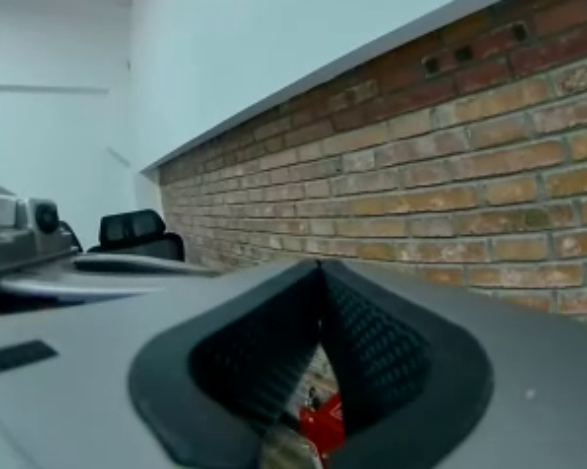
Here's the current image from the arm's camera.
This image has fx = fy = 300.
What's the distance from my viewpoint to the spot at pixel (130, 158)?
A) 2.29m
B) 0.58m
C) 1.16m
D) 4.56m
A
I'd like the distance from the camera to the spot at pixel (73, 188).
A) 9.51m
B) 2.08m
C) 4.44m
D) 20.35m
B
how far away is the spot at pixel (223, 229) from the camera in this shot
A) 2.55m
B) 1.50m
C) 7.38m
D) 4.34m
B
